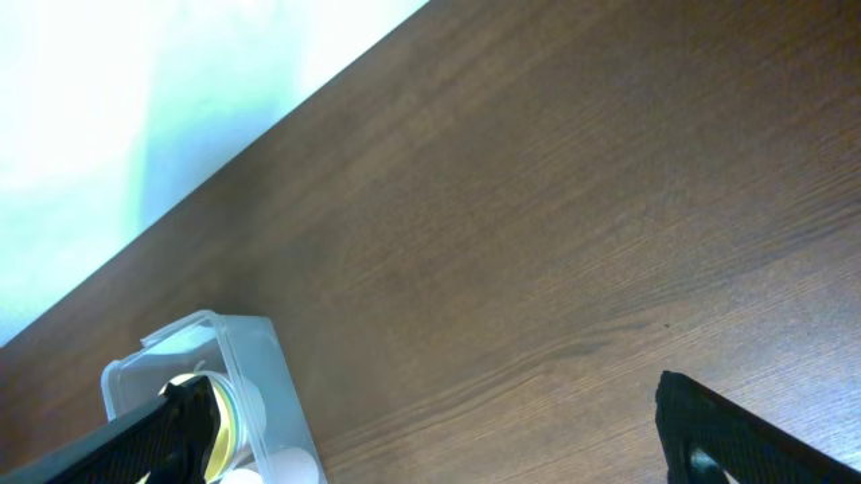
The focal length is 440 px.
From the jaws, how far left or right is the container seen at (252, 382)? Roughly is fine.
Answer:
left by 18cm
How far is the container seen at (252, 382) beyond where the jaws currently end, along the gripper axis? Roughly is fine.
Answer:
27cm
